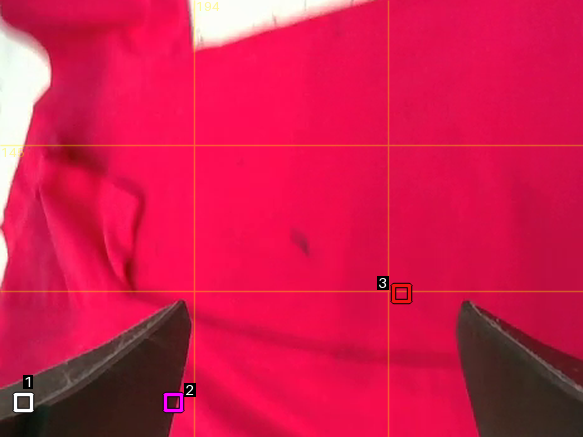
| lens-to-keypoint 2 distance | 13 cm |
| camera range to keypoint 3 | 29 cm |
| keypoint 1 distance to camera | 8 cm |
